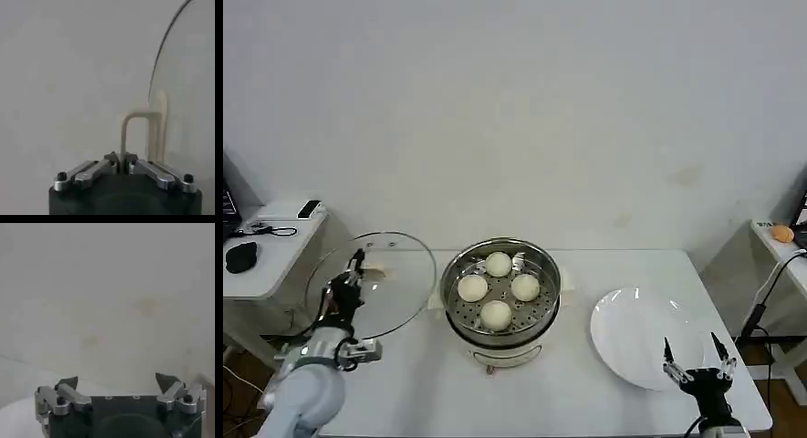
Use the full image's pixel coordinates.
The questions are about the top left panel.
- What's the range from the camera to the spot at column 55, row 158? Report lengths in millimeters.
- Close to 601 mm.
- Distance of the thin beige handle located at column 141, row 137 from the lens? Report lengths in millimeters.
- 560 mm, roughly.
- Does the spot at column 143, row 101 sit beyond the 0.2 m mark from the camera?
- yes
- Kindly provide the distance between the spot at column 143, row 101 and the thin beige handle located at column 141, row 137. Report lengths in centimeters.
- Somewhere around 10.4 cm.
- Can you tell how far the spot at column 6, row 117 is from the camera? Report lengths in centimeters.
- Approximately 59.7 cm.
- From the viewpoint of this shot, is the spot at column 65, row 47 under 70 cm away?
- yes
